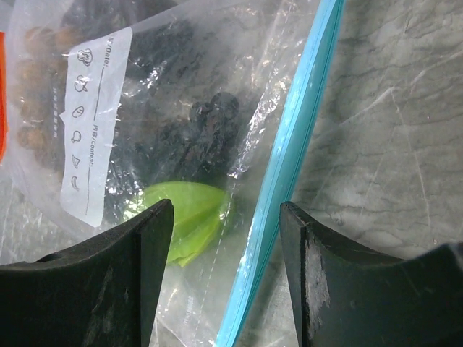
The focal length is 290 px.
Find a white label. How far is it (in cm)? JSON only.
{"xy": [97, 63], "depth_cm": 16.1}
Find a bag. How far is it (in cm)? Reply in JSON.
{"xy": [106, 129], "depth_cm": 16.6}
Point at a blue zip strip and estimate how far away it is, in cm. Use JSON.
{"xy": [307, 87], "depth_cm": 13.9}
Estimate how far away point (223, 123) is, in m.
0.204
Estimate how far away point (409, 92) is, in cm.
13.6
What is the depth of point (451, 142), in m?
0.126
